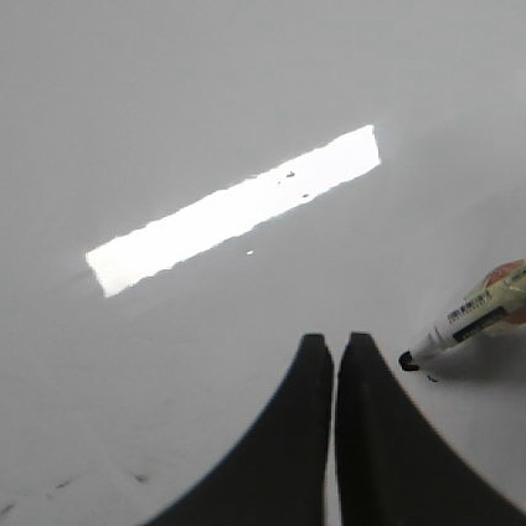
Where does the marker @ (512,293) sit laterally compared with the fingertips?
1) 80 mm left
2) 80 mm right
2)
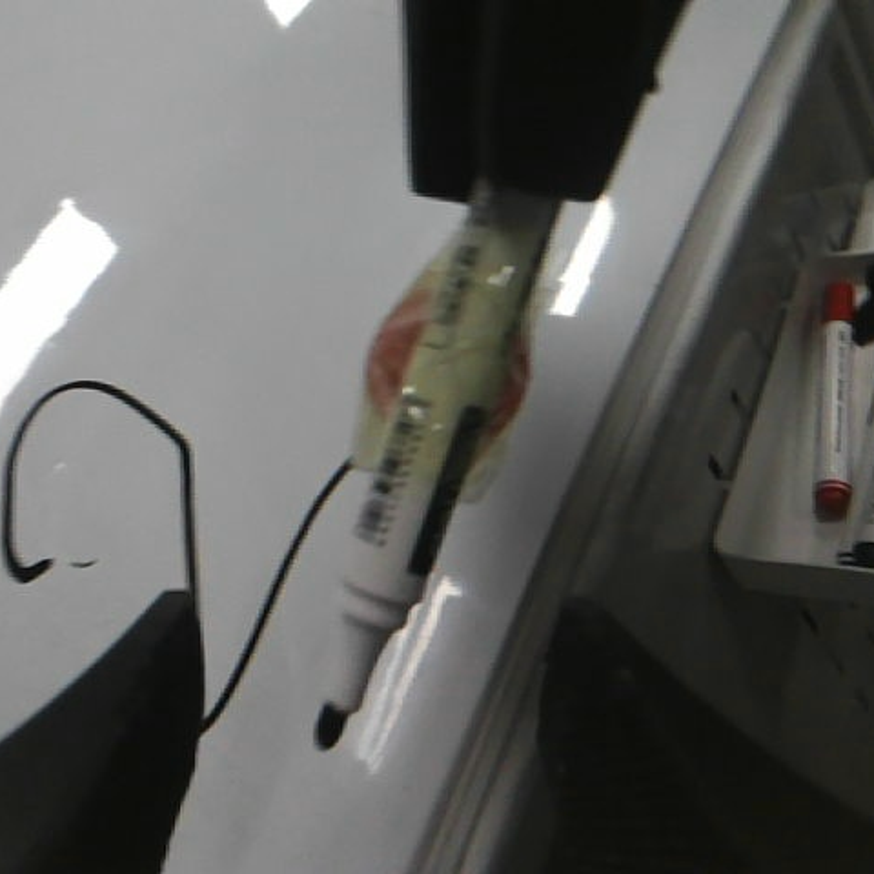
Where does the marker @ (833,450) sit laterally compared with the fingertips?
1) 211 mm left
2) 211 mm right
2)
